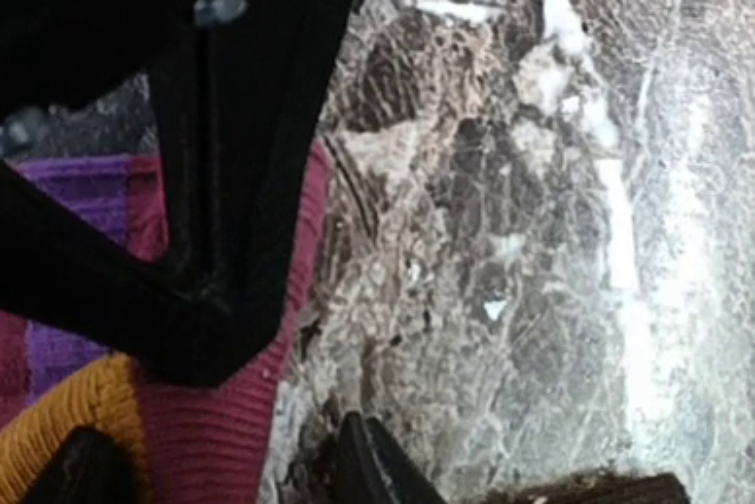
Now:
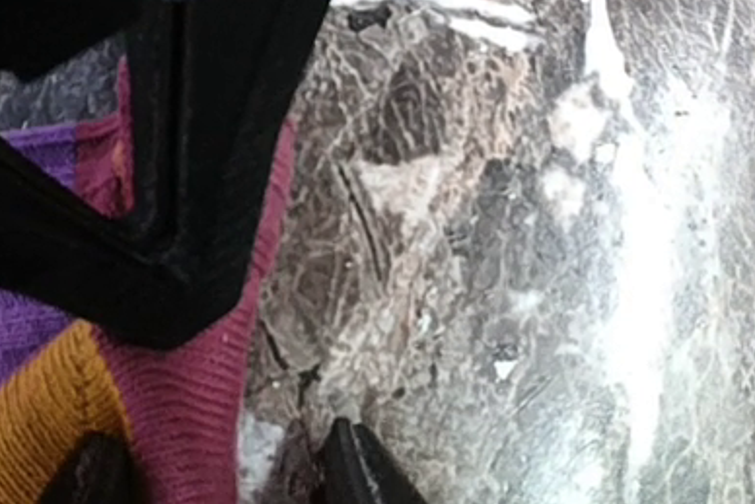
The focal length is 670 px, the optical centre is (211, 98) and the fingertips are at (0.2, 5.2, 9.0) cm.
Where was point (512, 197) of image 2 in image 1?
[486, 151]
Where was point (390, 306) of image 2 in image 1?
[380, 259]
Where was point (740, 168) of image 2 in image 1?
[704, 107]
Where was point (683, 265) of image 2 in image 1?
[659, 200]
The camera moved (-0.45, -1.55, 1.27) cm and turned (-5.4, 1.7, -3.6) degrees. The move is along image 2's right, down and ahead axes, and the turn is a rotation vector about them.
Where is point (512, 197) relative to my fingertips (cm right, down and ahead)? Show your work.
Same point in image 1: (486, 151)
Lens distortion: large, but it mostly cancels out here
With the camera's turn undone = (486, 151) rotated by (5.4, -1.7, 3.6) degrees = (460, 104)
Parallax in y = 104 - 197 = -93 px
Pixels from centre = 104 - 98 = 6 px
Depth = (focal length * move down - pixels from centre * move ahead) / parallax = (670 * (-1.55) - 6 * 1.27) / (-93) = (-1038.5 - 7.62) / (-93) = -1046.12 / (-93) = 11.2 cm
Right of the camera ~ 5.5 cm
Down from the camera ~ 1.8 cm
Offset = (right, down, depth) - fingertips = (5.5, 1.8, 11.2) - (0.2, 5.2, 9.0) = (5.3, -3.4, 2.2) cm
Would the fingertips close on that exact spot? no
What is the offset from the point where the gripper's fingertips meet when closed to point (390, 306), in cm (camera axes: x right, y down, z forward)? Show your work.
Same point in image 1: (380, 259)
Lens distortion: large, but it mostly cancels out here
With the camera's turn undone = (380, 259) rotated by (5.4, -1.7, 3.6) degrees = (348, 202)
Parallax in y = 202 - 306 = -104 px
Pixels from centre = 202 - 98 = 104 px
Depth = (focal length * move down - pixels from centre * move ahead) / parallax = (670 * (-1.55) - 104 * 1.27) / (-104) = (-1038.5 - 132.08) / (-104) = -1170.58 / (-104) = 11.3 cm
Right of the camera ~ 3.2 cm
Down from the camera ~ 3.7 cm
Offset = (right, down, depth) - fingertips = (3.2, 3.7, 11.3) - (0.2, 5.2, 9.0) = (3.0, -1.5, 2.3) cm
Would the fingertips close on that exact spot? no
